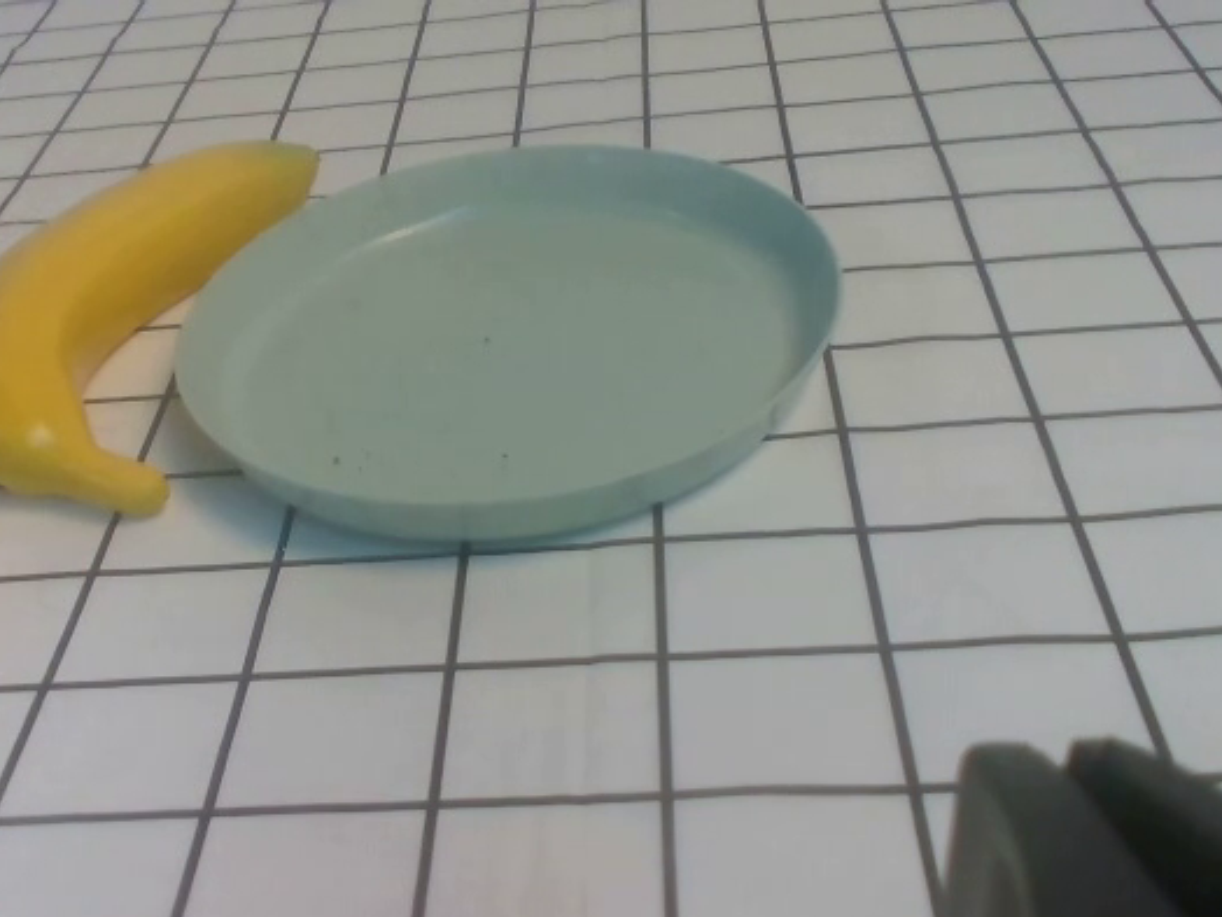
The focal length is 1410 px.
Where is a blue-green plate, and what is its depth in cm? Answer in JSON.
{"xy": [509, 325], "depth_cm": 41.7}
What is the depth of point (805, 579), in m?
0.326
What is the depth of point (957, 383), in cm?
37.4
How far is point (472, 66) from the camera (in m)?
0.568
